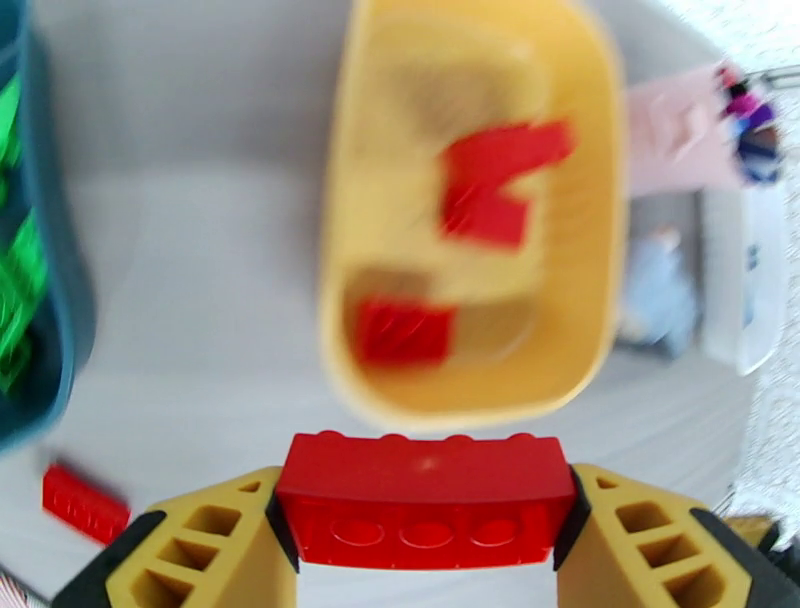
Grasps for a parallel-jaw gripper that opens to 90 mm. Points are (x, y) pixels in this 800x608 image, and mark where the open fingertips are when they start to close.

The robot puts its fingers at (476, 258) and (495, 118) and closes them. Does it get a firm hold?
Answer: Yes

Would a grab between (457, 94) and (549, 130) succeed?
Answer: No

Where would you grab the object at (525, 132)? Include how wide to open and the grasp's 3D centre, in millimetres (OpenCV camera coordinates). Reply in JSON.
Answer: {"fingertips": [[442, 168], [537, 196]], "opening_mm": 66, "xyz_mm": [46, -65, 234]}

